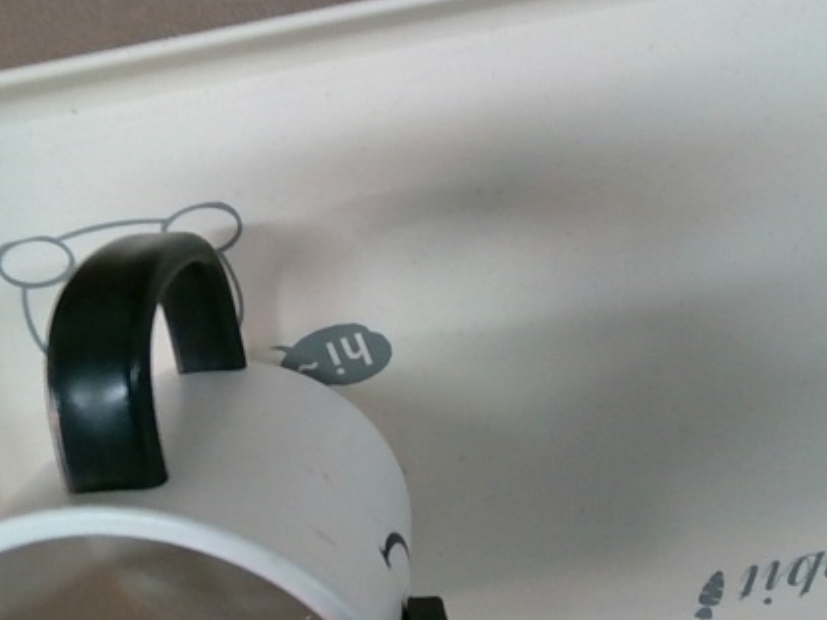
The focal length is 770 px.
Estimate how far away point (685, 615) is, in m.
0.229
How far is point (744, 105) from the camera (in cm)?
17.9
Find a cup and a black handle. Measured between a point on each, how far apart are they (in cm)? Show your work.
Cup: pixel (240, 519), depth ≈ 11.6 cm
Black handle: pixel (131, 355), depth ≈ 11.4 cm
Offset across the image ≈ 2.9 cm
Depth offset = 11.6 - 11.4 = 0.2 cm
Total distance = √(offset across the image² + depth offset²) = √(2.9² + 0.2²) = 2.9 cm
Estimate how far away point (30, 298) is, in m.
0.185
